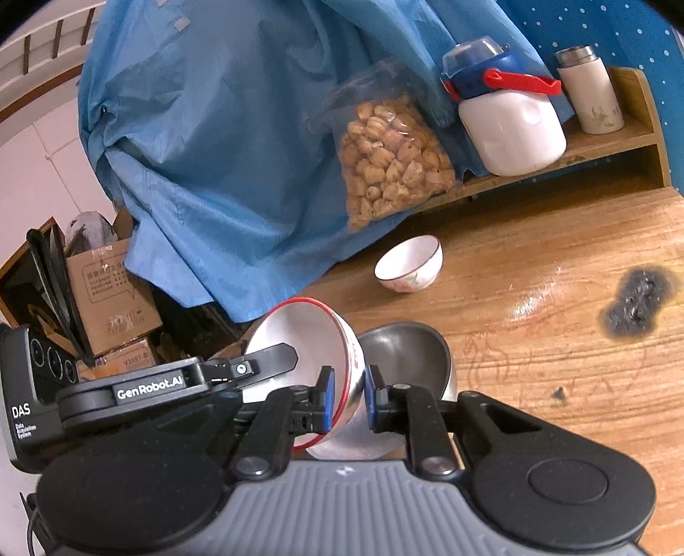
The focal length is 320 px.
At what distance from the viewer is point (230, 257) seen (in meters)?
0.57

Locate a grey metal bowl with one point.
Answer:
(406, 355)

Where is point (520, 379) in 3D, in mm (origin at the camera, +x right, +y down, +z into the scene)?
(124, 59, 196)

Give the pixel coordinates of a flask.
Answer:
(590, 99)

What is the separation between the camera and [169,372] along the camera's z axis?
0.13 metres

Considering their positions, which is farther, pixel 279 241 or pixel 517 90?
pixel 279 241

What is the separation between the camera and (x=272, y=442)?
6.4 cm

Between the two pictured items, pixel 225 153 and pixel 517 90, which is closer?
pixel 517 90

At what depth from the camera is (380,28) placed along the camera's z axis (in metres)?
0.26

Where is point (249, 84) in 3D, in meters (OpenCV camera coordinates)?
(-0.141, -0.308, 0.368)

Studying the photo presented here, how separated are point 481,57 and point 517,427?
13.32 inches

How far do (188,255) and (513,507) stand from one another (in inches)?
22.53

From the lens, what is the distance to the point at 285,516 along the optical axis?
42 mm

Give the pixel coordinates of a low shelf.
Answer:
(599, 146)

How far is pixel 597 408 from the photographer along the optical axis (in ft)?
0.46

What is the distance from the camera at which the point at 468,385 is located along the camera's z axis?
0.22 m

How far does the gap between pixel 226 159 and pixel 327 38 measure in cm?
25.9

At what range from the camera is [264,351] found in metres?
0.17

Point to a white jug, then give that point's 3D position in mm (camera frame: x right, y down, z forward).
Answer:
[509, 124], at (164, -173, 254)

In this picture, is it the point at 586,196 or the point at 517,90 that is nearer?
the point at 517,90

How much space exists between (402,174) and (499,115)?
0.14 meters
